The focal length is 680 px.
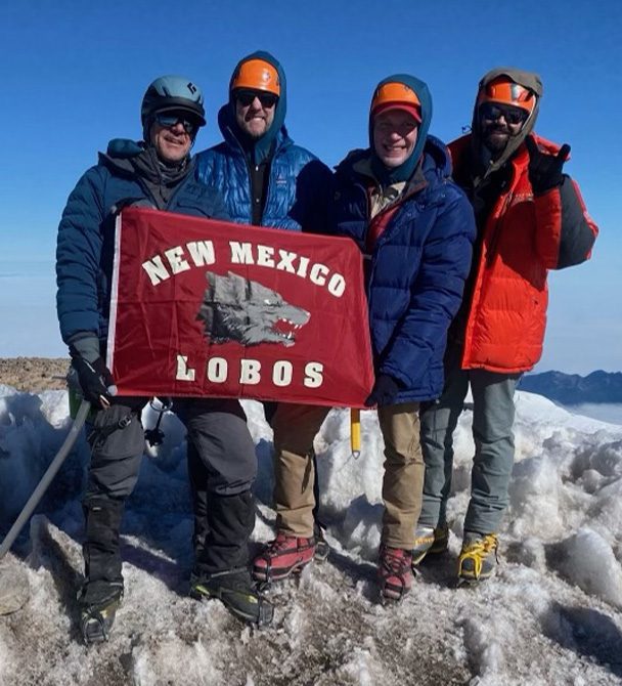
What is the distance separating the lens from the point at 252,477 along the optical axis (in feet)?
12.3

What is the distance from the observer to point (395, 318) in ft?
12.6

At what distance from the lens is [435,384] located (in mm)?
3902

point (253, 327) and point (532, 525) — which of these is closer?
point (253, 327)

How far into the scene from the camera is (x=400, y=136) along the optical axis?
3748mm

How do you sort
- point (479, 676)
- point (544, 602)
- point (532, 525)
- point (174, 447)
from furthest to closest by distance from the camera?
point (174, 447) → point (532, 525) → point (544, 602) → point (479, 676)

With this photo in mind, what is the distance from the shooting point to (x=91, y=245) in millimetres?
3521

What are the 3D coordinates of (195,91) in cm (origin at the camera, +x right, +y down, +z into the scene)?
(-62, -135, 367)

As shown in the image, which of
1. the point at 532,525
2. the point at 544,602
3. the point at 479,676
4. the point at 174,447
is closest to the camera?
the point at 479,676

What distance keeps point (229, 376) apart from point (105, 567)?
1.20 meters

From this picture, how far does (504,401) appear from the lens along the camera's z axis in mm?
4168

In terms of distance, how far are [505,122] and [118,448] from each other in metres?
2.77

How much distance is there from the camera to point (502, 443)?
4211 mm

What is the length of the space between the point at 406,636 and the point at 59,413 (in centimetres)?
380

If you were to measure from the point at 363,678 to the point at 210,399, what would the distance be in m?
1.57

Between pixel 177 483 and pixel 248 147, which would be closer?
pixel 248 147

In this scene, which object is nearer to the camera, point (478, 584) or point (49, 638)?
point (49, 638)

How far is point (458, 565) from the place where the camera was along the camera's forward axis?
411cm

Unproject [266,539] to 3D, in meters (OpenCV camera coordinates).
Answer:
(-0.30, 1.32, 4.61)

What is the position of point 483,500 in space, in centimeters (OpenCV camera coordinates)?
(107, 98, 425)

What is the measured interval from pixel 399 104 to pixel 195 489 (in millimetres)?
2512

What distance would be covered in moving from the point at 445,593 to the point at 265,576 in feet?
3.49

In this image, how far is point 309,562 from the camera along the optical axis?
13.8ft
